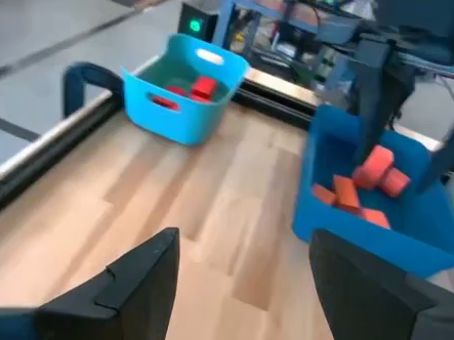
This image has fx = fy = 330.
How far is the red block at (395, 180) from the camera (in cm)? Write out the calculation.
Actual span ≈ 3.9 cm
Opposite edges: (385, 191), (403, 173)
Span in the image = √((403 − 385)² + (191 − 173)²) = 25 px
Distance from the camera = focal length × actual span / span in the image = 330 × 3.9 / 25 = 51.5 cm
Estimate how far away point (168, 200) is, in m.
0.391
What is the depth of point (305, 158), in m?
0.484
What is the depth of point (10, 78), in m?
2.034
